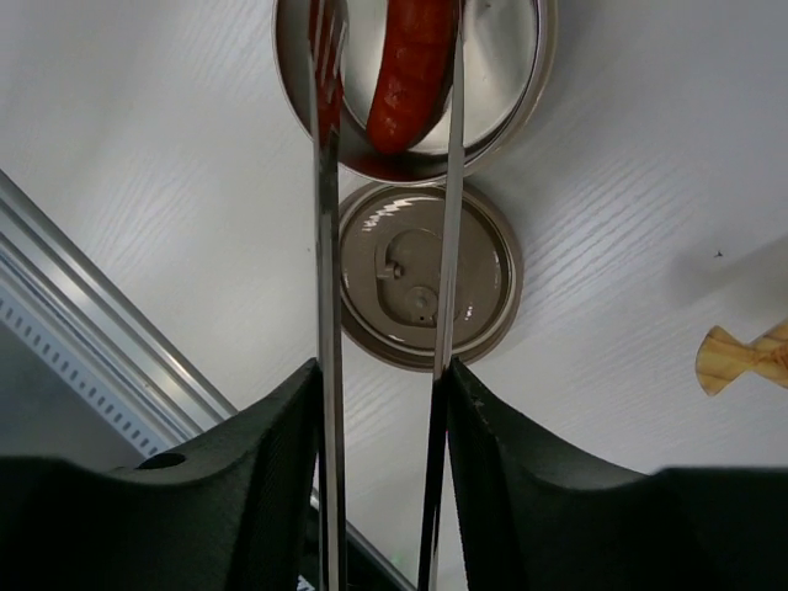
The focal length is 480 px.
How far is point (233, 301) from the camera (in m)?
0.337
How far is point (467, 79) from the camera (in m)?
0.230
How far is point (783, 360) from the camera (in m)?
0.201
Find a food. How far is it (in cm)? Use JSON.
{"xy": [420, 25], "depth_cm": 19.8}
